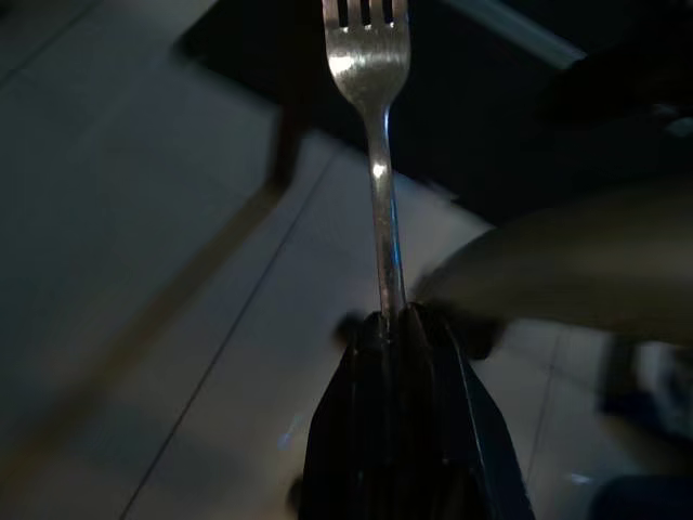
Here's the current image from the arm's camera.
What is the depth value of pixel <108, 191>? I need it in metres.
roughly 0.846 meters
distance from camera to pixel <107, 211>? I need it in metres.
roughly 0.841 meters
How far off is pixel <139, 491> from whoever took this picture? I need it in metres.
roughly 0.701 meters
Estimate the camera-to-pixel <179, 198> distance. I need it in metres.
roughly 0.853 meters
